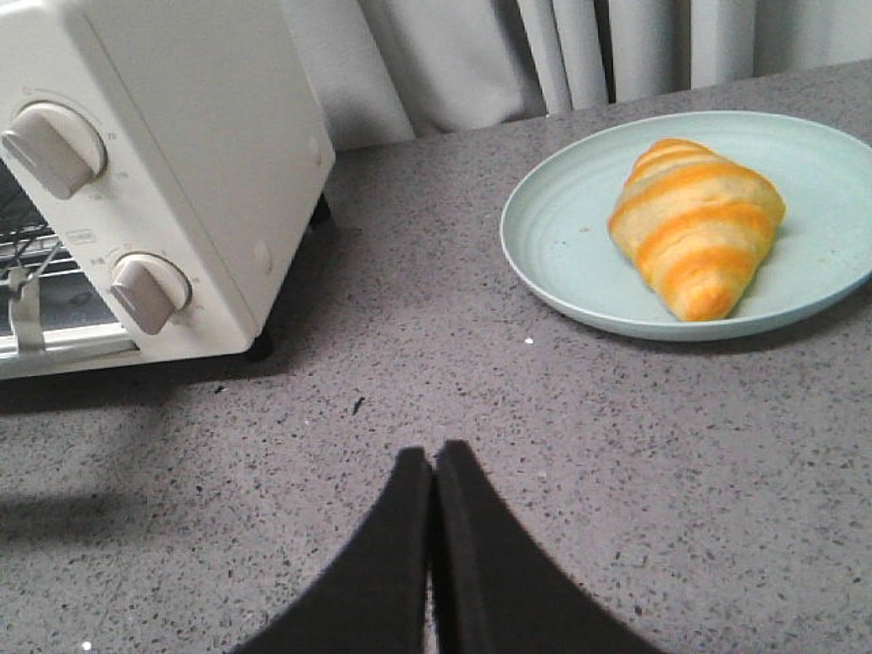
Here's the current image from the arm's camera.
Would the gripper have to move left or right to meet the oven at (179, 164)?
left
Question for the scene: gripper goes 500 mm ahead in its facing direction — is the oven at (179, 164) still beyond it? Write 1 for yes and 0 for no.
0
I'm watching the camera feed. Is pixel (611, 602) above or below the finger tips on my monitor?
below
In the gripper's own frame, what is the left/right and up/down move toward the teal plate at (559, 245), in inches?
right: 2.9, down: 1.2
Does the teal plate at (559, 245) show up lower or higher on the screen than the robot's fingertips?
higher
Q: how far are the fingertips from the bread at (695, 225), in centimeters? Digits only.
24.2
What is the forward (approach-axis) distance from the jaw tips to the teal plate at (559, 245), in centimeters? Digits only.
28.4
